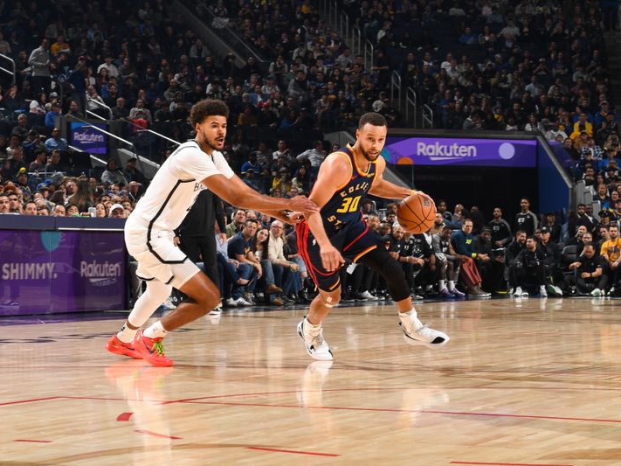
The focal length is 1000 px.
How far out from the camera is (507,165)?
25.7 meters

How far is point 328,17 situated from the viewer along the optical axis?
31823 mm

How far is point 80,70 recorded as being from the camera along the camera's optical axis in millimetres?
23956

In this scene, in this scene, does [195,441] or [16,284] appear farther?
[16,284]

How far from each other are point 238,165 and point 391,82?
6747mm

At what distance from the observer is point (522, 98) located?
89.7ft

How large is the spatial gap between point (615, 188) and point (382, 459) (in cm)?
2064

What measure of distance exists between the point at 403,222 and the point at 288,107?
1659cm

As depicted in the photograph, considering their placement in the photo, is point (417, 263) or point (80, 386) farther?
point (417, 263)

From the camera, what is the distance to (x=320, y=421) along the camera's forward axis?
5.14 metres

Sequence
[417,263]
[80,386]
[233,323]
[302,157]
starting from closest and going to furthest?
[80,386], [233,323], [417,263], [302,157]

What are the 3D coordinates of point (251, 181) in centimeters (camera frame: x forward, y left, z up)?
(2160, 128, 111)

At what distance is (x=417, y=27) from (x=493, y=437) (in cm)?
2770

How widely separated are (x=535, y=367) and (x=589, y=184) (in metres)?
17.3

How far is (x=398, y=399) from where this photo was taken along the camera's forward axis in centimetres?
592

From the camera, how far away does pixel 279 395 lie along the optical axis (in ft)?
20.2

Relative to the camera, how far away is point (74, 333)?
11.1 metres

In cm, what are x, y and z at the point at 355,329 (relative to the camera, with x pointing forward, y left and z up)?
(1158, -52, -111)

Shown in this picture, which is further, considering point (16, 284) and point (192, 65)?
point (192, 65)

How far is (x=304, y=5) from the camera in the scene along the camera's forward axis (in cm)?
3135

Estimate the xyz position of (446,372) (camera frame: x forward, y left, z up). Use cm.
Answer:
(727, -99, -102)

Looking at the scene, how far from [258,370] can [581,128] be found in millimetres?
20638

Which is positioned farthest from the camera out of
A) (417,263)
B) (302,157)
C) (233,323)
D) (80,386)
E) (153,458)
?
(302,157)
